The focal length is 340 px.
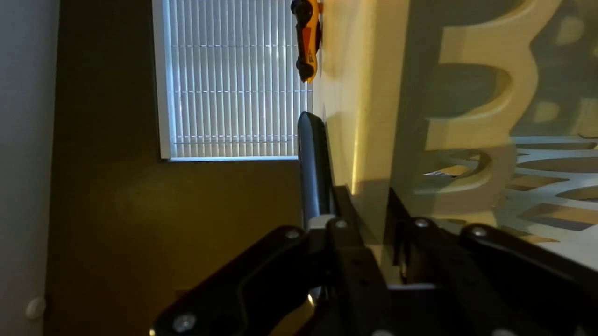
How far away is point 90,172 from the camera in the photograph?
2.12m

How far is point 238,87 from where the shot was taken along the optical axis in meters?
2.14

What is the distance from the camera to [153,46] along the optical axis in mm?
2083

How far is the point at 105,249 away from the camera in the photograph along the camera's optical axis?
84.53 inches

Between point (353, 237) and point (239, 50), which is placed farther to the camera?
point (239, 50)

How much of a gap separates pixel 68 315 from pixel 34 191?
0.82 metres

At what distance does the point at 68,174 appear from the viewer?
211.0 centimetres

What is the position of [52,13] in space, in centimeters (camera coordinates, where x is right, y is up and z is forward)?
(-143.5, 90.6, 197.3)

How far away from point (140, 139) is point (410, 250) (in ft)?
7.40

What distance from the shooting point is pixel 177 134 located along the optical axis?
6.997ft

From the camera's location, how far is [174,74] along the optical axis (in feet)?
6.90

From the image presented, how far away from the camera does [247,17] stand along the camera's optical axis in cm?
210.3

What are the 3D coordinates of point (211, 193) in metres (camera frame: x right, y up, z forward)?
(-0.564, -0.149, 2.157)

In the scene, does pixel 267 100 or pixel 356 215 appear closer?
pixel 356 215

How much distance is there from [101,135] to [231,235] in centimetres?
101.0

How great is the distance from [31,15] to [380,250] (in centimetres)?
239.3
